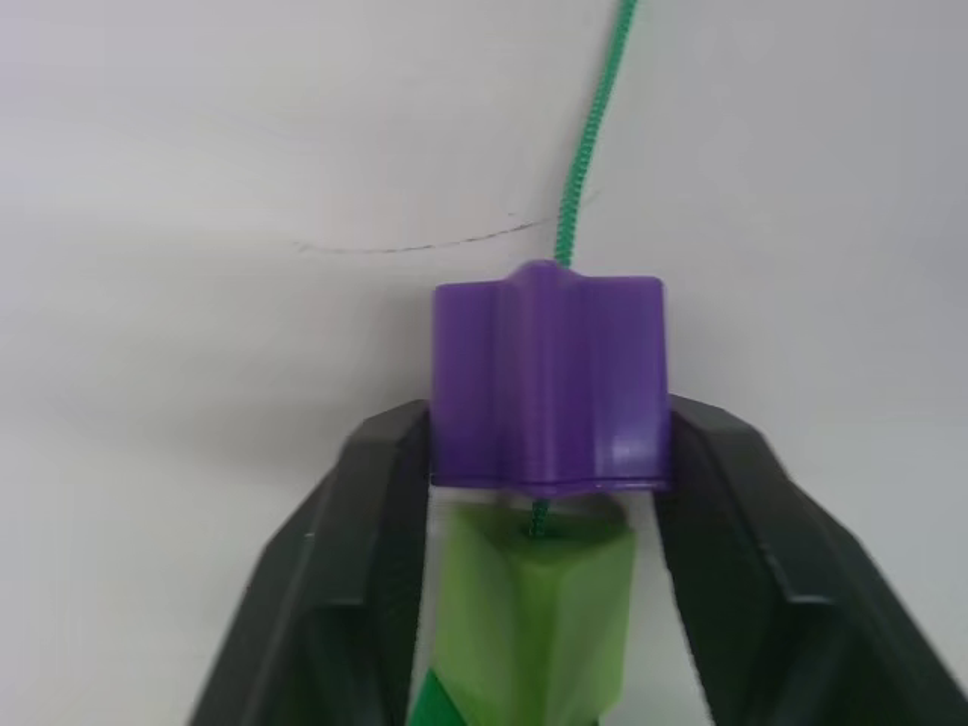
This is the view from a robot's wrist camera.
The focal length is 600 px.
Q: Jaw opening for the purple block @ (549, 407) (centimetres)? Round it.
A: 3
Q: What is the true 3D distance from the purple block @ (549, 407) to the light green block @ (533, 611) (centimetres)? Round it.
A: 3
